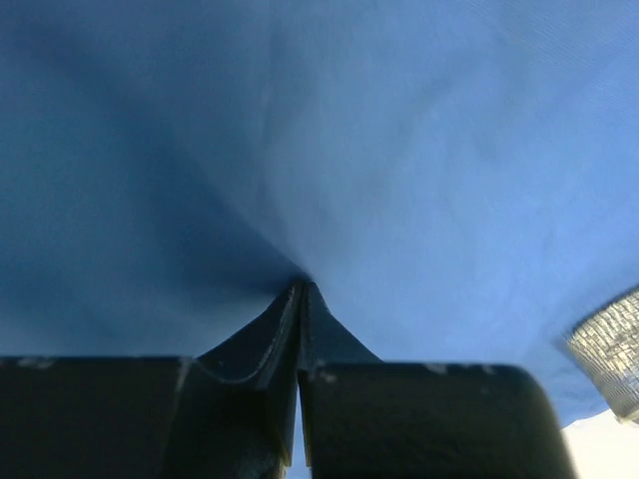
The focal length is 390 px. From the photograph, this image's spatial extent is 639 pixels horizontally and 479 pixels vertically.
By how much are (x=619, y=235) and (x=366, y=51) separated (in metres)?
0.196

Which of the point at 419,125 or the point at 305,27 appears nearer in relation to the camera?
the point at 305,27

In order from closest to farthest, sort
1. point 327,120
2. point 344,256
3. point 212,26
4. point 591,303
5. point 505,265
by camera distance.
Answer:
point 212,26, point 327,120, point 344,256, point 505,265, point 591,303

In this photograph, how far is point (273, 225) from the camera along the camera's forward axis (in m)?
0.114

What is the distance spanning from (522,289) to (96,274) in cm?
20.8

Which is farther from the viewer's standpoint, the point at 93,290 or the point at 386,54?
the point at 93,290

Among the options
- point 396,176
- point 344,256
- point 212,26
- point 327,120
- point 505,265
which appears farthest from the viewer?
point 505,265

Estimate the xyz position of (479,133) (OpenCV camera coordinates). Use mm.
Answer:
(48, -33, 115)

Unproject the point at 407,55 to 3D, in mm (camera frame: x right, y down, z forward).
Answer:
(21, -43, 89)

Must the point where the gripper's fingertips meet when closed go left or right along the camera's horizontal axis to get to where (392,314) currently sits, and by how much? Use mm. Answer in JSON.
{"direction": "right", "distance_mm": 41}

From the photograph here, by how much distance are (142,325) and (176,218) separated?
0.159 ft

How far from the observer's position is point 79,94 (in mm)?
73

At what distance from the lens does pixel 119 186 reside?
90 millimetres

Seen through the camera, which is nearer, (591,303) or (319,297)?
(319,297)

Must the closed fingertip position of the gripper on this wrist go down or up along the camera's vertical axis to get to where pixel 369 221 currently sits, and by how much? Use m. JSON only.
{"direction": "up", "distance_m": 0.025}

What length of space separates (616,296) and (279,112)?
12.21 inches

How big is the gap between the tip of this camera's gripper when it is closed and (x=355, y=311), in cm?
3.4

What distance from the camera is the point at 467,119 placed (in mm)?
110

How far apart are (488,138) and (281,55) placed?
71 mm

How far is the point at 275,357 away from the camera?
0.078 m

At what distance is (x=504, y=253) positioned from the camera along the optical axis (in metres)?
0.179

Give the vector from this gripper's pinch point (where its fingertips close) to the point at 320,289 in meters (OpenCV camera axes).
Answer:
(0.006, 0.000, 0.001)

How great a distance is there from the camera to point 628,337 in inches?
10.83

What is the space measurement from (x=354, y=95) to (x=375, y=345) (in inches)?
5.81

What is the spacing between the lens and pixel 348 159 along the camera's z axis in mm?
105

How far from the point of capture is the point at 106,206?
3.65 inches

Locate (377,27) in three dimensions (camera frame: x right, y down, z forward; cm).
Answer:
(1.3, -4.5, 8.1)
